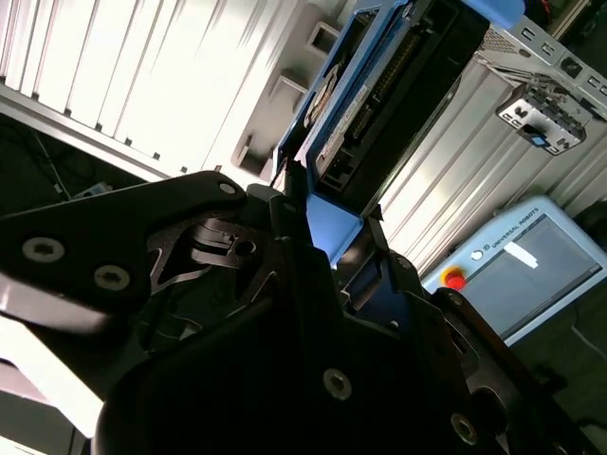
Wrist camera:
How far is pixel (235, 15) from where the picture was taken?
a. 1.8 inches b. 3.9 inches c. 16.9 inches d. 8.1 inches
c
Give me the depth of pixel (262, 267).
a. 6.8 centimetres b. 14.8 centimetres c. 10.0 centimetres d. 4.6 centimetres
c
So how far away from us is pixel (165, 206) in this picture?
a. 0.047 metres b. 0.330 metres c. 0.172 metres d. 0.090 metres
d
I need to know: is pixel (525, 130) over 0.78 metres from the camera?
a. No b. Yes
a
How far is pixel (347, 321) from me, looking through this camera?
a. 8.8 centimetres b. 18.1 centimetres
a
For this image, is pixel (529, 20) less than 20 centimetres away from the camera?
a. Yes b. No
b
